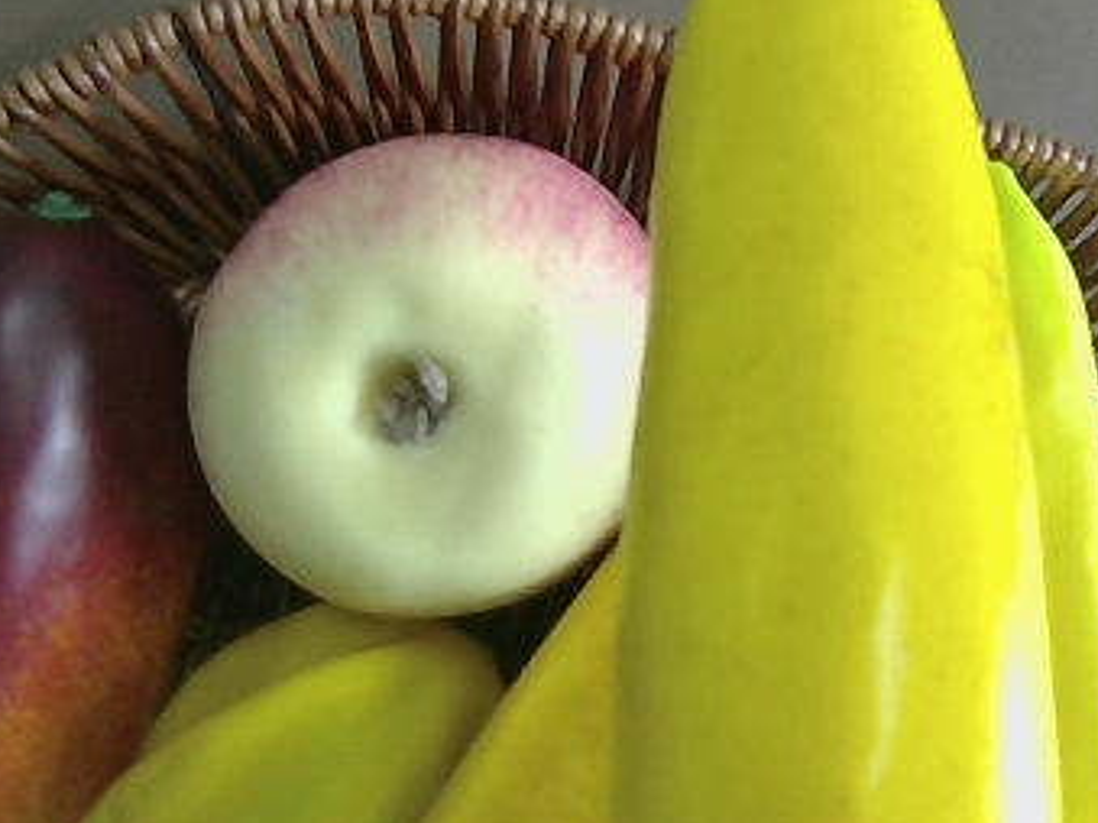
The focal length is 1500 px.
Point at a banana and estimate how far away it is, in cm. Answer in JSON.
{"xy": [837, 801], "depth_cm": 8.5}
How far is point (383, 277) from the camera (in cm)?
22.0
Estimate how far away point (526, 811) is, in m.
0.211
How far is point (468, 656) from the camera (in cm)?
24.1
